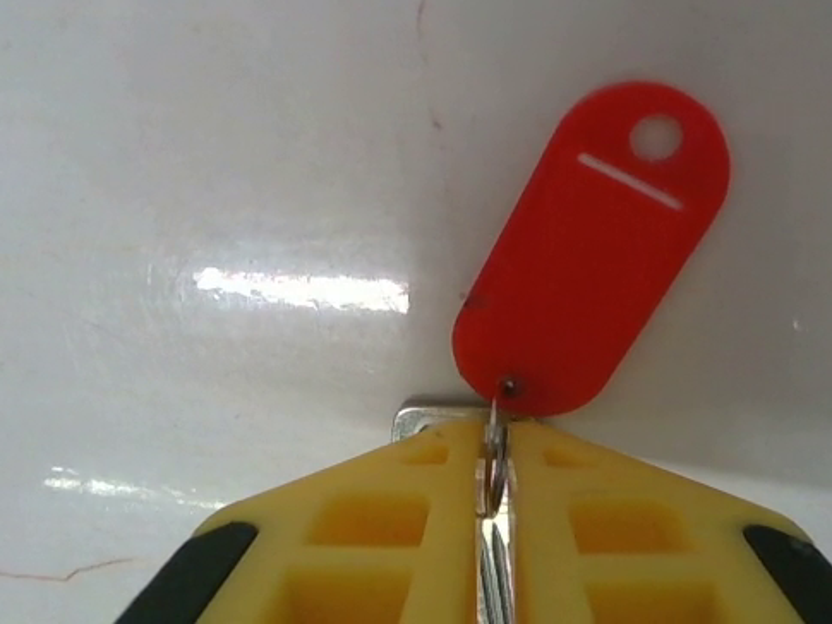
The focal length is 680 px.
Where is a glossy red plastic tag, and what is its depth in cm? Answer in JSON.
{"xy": [606, 222], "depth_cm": 8.3}
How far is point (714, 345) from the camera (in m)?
0.088
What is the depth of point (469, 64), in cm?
8.1
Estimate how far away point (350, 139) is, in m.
0.086
